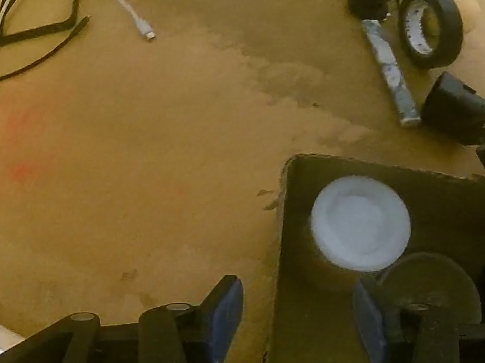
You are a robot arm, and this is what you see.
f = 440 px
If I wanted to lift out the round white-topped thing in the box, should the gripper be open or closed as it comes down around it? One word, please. Open
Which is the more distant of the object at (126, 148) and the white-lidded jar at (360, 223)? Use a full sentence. Between the object at (126, 148) and the white-lidded jar at (360, 223), the one lying at greater depth is the object at (126, 148).
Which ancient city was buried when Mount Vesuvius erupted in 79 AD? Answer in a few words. Pompeii, in Roman Italy
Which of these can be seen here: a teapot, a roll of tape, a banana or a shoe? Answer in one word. Tape
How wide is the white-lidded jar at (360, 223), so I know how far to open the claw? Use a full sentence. The width across the white-lidded jar at (360, 223) works out to 5.5cm.
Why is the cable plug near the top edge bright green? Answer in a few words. It's white, not green.
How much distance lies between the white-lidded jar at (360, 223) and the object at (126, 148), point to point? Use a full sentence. The distance from the white-lidded jar at (360, 223) to the object at (126, 148) is 18.5cm.
